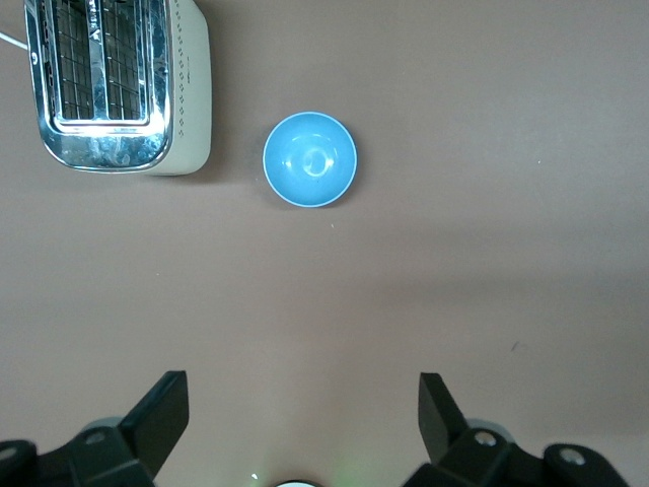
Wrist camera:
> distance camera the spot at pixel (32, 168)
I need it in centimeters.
61.4
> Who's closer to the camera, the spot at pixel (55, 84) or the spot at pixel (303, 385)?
spot at pixel (55, 84)
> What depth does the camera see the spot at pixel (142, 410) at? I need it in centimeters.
12.1
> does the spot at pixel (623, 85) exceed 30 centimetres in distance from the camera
Yes
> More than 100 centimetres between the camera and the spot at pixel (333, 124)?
No
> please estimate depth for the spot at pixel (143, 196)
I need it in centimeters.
62.2
